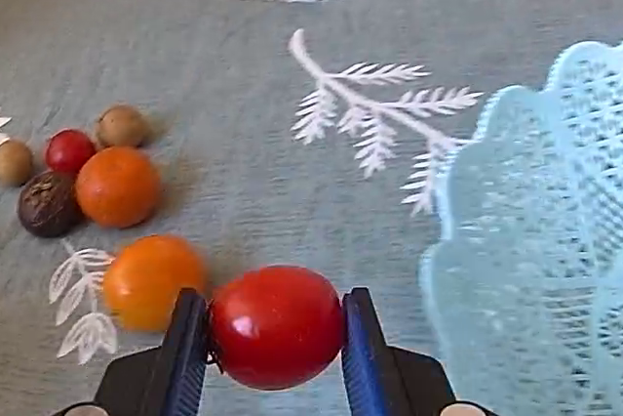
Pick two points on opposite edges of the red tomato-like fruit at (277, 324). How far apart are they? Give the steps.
Actual size ≈ 2.5 cm
Opposite edges: (277, 267), (277, 389)
Apparent size = 389 − 267 = 122 px
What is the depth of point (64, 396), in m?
0.216
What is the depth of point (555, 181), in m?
0.209
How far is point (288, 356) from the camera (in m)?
0.110
